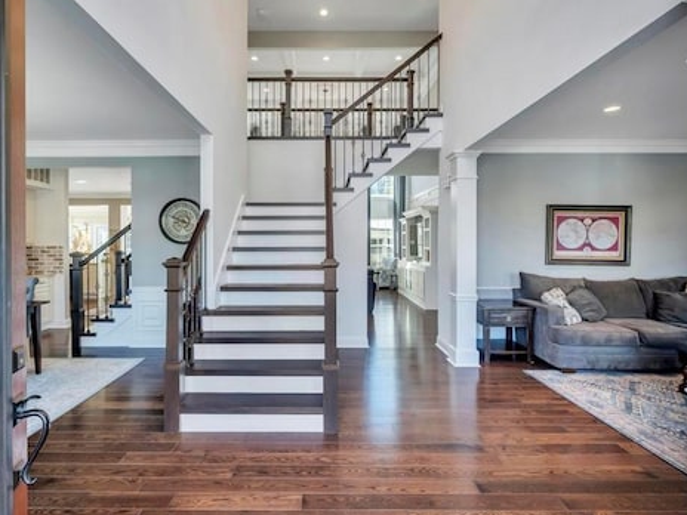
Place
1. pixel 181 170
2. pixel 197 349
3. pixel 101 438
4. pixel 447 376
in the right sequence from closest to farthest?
pixel 101 438, pixel 197 349, pixel 447 376, pixel 181 170

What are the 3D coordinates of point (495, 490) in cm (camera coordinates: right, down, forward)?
(82, 127, 246)

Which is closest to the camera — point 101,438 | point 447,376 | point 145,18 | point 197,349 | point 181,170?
point 145,18

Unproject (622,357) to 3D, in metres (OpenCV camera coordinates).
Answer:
(2.86, 1.02, 4.65)

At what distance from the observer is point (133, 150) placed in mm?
5340

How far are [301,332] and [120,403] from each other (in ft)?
5.32

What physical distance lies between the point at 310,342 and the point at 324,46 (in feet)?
20.5

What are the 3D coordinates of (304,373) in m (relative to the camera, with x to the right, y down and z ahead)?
(-0.31, 0.88, 3.33)

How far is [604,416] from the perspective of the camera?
348 cm

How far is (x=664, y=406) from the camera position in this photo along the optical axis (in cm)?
374

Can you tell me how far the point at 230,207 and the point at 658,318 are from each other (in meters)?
5.13

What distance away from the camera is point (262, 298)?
4.39m

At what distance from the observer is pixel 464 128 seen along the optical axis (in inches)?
182

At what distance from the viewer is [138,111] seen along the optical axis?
13.2ft

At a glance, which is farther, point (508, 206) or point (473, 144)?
point (508, 206)

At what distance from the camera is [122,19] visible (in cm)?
211

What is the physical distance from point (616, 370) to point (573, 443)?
2074 millimetres

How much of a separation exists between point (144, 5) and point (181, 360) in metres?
2.37

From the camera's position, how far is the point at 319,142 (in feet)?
20.1

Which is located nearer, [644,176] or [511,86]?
[511,86]

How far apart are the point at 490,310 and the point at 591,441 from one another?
78.6 inches

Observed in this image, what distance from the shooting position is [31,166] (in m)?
5.58
